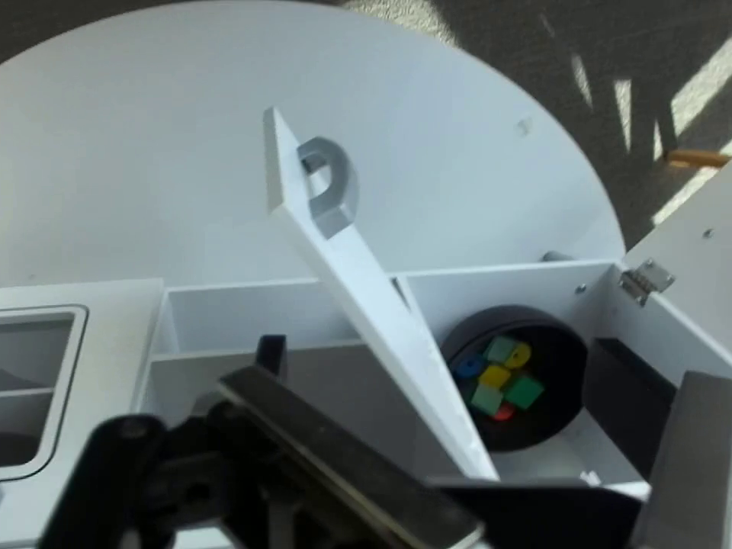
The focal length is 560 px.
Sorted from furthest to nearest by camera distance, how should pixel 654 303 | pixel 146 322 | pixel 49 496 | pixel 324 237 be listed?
pixel 654 303, pixel 146 322, pixel 49 496, pixel 324 237

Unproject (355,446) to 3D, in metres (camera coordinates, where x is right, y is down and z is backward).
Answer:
(-0.002, 0.028, -0.092)

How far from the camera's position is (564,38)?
4.119 ft

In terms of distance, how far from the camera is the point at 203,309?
1.850 feet

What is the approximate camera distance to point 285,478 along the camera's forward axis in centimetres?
9.0

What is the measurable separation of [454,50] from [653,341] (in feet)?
1.187

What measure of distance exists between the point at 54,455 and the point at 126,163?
0.304 m

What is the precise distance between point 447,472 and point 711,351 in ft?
0.899

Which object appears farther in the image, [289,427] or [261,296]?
[261,296]

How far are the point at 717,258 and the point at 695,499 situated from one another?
611mm

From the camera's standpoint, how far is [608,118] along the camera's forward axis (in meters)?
1.367

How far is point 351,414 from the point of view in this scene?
1.731 ft

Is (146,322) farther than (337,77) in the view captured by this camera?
No

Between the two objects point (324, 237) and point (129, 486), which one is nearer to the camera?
point (129, 486)

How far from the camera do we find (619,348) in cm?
15.4

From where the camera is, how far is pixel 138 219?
0.578 meters

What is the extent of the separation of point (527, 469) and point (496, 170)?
32.9 cm

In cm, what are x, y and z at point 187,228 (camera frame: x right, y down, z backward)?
(-19.1, -4.9, -58.9)

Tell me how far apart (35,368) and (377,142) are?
399 millimetres

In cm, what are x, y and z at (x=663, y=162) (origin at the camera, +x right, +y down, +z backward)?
(74.2, -27.9, -145.0)

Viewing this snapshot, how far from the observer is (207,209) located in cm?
58.3

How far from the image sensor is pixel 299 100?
549 mm

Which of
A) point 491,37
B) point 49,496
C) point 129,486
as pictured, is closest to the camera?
point 129,486
